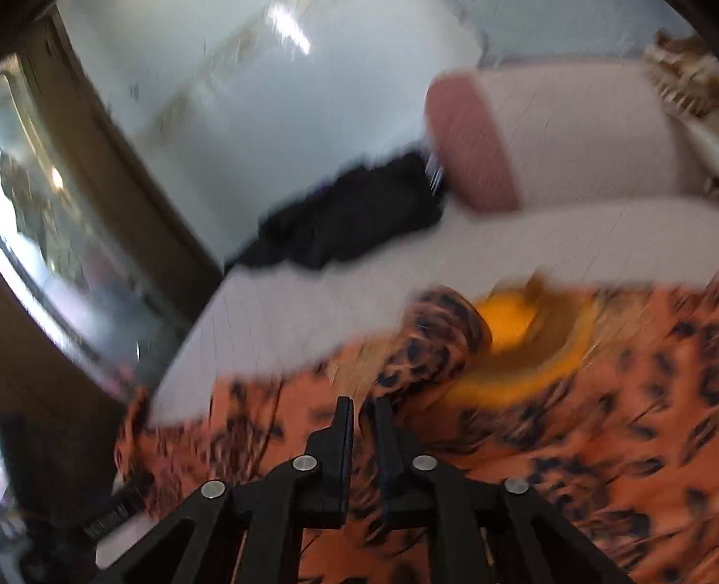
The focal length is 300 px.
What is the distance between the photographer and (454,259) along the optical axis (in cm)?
33.2

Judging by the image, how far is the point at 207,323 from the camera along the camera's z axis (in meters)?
0.508

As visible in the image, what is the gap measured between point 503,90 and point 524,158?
116 mm

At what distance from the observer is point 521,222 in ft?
1.116

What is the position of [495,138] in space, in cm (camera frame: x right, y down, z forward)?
(19.1, -22.4, 35.4)

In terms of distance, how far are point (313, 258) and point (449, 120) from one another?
0.303 metres

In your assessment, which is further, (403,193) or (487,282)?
(403,193)

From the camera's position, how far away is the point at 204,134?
736mm

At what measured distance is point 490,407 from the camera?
0.550 ft

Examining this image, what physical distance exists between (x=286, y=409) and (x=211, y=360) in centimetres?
21.8

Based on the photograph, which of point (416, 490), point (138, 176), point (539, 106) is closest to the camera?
point (416, 490)

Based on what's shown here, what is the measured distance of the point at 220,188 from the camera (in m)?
0.868

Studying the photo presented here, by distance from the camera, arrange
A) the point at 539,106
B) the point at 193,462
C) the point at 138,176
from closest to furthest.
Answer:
1. the point at 193,462
2. the point at 539,106
3. the point at 138,176

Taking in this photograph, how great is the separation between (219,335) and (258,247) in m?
0.215

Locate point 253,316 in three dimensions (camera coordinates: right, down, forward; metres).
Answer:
(-0.163, 0.035, 0.436)

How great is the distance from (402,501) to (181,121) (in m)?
1.054

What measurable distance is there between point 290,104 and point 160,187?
497 millimetres

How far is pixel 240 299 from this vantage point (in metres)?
0.506

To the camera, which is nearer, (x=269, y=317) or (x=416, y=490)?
(x=416, y=490)

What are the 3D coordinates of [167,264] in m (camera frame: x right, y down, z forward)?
(-0.601, -0.104, 0.793)

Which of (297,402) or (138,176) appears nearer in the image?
(297,402)

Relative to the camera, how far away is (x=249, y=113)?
678 mm

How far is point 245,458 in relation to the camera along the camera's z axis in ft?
0.701
